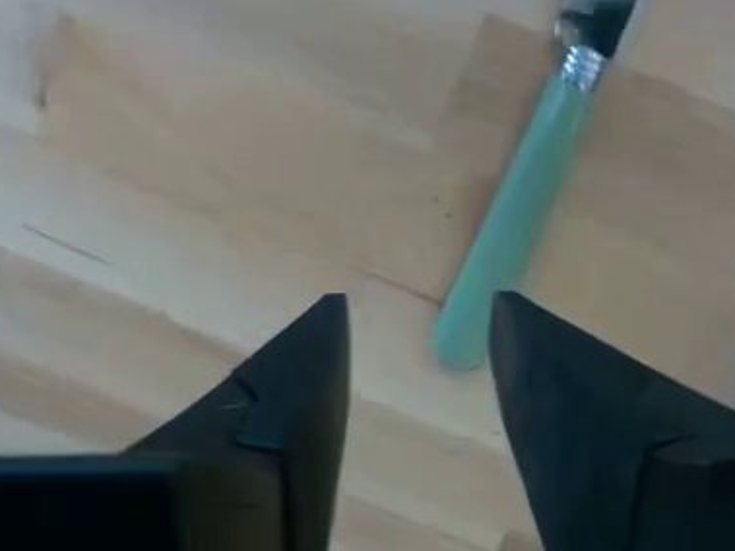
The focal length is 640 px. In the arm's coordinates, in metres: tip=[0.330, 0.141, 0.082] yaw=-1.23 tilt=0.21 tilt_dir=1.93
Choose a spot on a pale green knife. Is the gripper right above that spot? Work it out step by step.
Pale green knife: pixel (518, 214)
Where the gripper would land: (468, 180)
Offset right in the image ≈ 0.015 m
Offset up in the image ≈ -0.008 m
Image right, in the arm's axes = (cos(yaw), sin(yaw)) = (cos(-1.23), sin(-1.23)) = (0.334, -0.942)
Image up, in the arm's axes = (-sin(yaw), cos(yaw)) = (0.942, 0.334)
Move = offset right × image right + offset up × image up = 0.015 × (0.334, -0.942) + (-0.008) × (0.942, 0.334) = (-0.003, -0.017) m
New position = tip + move = (0.330, 0.141) + (-0.003, -0.017) = (0.327, 0.124) m
Length of the move = √((-0.003)² + (-0.017)²) = 0.017 m
Lined up (within 0.02 m)? 0.017 < 0.02, so yes
